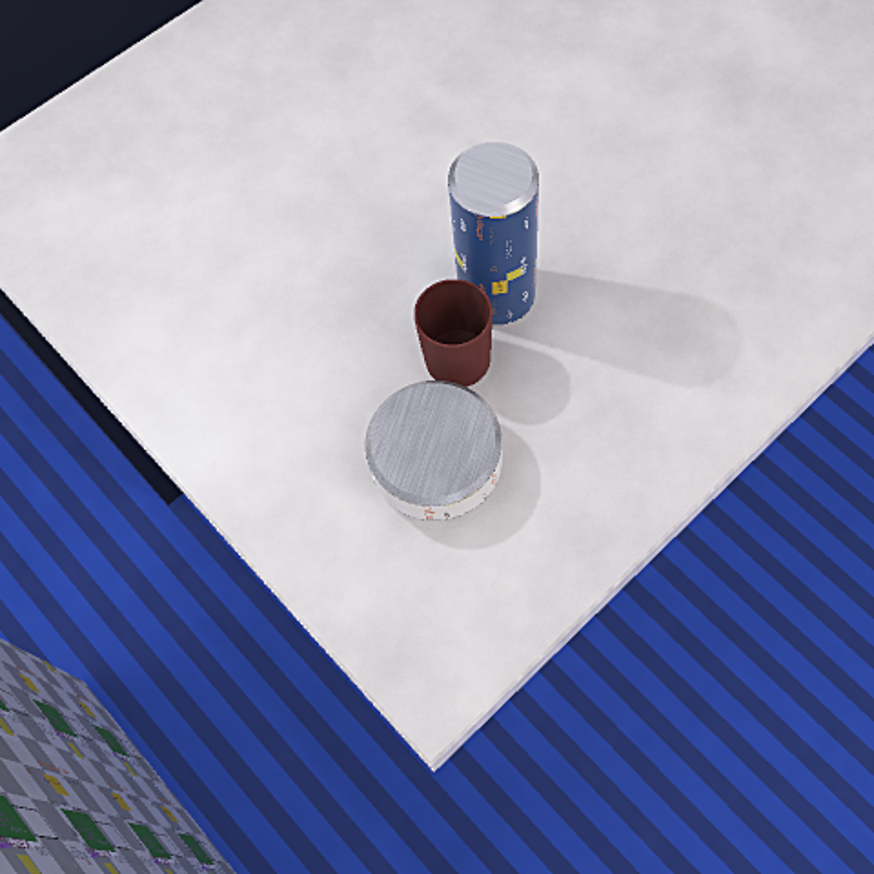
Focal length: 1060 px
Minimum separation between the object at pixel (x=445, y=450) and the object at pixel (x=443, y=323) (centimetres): 0.9 cm
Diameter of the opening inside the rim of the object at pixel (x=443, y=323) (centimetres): 4.6 cm
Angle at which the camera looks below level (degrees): 66 deg
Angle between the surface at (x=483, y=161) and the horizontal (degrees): 0 deg
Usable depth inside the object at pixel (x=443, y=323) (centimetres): 5.8 cm
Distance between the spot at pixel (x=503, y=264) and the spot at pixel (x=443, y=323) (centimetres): 7.5 cm
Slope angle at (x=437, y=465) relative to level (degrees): 0 deg
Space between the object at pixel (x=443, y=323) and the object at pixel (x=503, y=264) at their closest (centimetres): 0.5 cm
